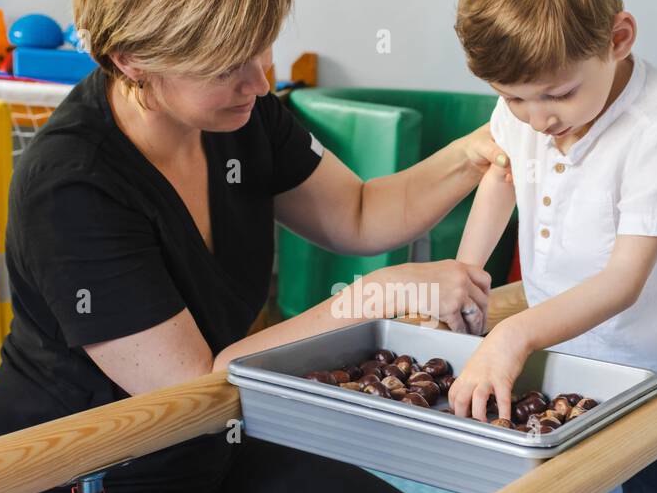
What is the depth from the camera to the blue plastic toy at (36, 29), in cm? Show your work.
Edge pixels: (8, 31), (64, 32)
Real size parallel to the image plane ≈ 16.9 cm
Apparent size = √((64 - 8)² + (32 - 31)²) = 56 px
Focal length ≈ 1180 px
Distance = focal length × real size / apparent size = 1180 × 16.9 / 56 = 356.1 cm
